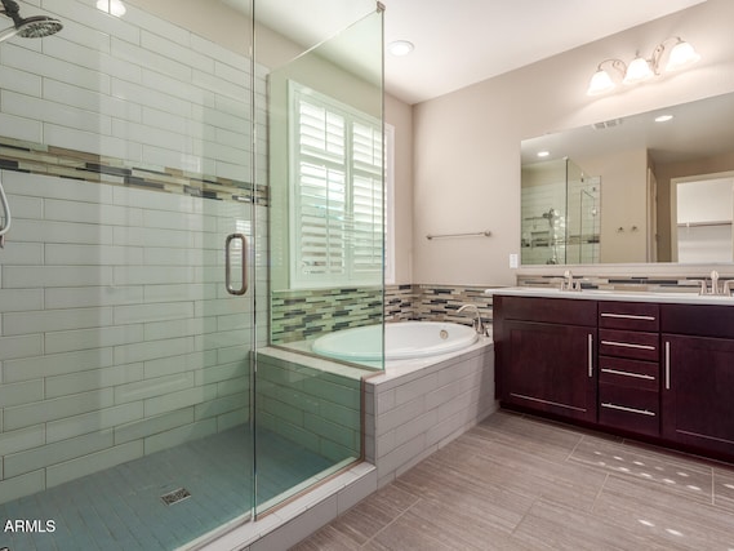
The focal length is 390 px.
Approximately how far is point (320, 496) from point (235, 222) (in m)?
1.39

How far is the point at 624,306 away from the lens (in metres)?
2.18

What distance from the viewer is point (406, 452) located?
6.51 ft

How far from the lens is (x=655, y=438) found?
2117 millimetres

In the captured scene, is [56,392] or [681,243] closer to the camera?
[56,392]

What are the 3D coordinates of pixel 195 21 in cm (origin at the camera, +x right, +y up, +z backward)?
(-94, 139, -218)

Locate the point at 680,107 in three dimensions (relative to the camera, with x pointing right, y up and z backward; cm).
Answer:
(193, 103, -237)

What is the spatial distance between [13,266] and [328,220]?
1.39 m

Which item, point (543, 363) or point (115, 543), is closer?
point (115, 543)

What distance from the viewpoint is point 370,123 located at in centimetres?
243

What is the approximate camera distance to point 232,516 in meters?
1.47

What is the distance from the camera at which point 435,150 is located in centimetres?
359

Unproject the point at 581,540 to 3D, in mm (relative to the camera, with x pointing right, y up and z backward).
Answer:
(799, -986, -1449)

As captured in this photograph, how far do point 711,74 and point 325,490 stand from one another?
122 inches

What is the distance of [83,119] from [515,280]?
2.87 meters

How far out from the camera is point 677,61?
7.60 ft

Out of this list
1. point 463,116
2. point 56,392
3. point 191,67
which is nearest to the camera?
point 56,392

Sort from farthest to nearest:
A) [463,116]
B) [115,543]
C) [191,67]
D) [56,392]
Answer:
[463,116] > [191,67] > [56,392] > [115,543]

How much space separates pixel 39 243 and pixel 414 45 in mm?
2503

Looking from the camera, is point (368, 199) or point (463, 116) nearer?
point (368, 199)

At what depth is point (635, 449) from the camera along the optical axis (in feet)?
6.99

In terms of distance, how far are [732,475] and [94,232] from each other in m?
3.18

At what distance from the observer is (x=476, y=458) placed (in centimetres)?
208
